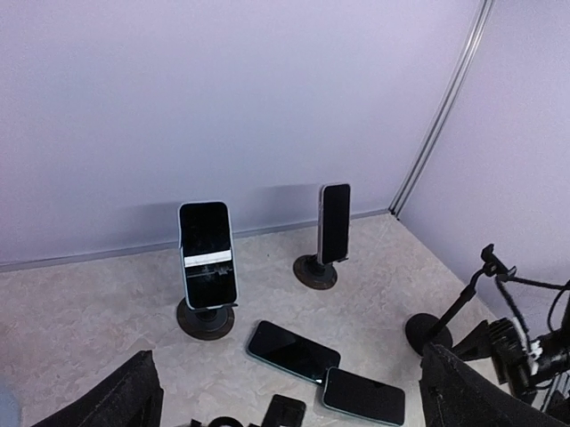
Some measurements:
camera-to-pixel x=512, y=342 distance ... 232 millimeters
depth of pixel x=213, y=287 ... 420 millimeters
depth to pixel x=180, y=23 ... 371 millimeters
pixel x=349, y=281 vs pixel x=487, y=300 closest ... pixel x=349, y=281
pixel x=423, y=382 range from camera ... 90 millimeters
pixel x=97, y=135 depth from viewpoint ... 404 millimeters
